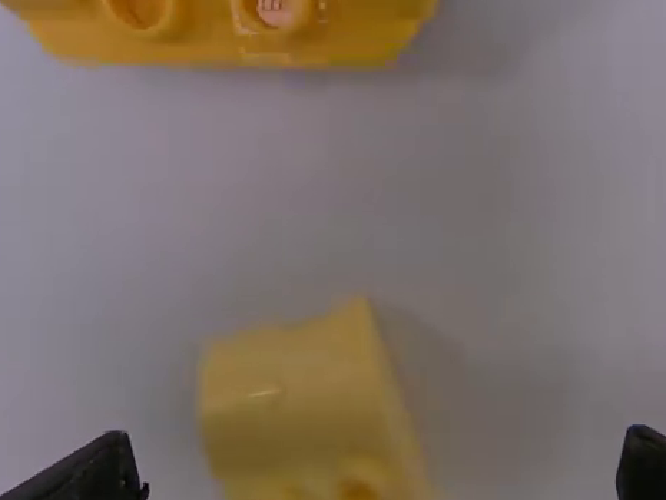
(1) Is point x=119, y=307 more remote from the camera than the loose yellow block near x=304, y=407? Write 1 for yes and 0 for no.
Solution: 1
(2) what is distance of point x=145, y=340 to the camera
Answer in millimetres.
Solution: 111 mm
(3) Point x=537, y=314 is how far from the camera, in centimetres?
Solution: 9.9 cm
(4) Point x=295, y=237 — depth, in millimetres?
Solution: 100 mm
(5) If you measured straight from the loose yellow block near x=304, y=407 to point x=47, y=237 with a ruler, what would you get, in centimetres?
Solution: 5.8 cm
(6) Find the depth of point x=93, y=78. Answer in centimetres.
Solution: 9.5 cm
